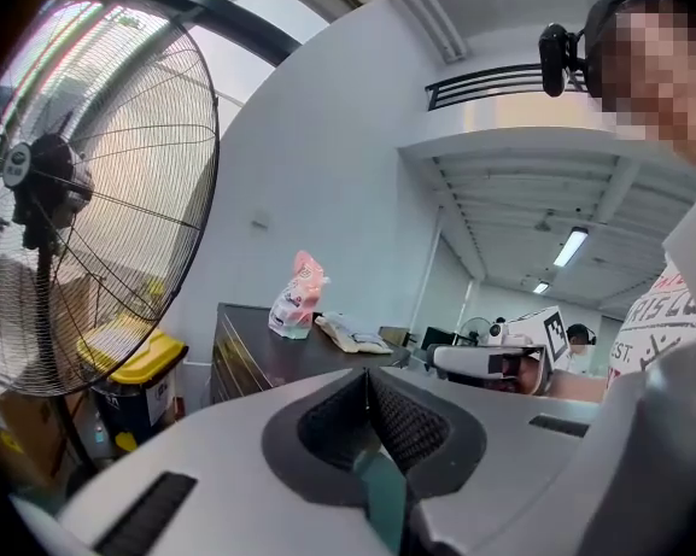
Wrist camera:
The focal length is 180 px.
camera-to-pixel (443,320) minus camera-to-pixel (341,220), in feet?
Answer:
7.0ft
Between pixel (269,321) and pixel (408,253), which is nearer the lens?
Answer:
pixel (269,321)
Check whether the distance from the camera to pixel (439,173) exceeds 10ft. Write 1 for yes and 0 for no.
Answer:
0
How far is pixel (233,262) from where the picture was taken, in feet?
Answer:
2.8ft
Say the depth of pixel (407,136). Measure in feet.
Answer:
4.5ft
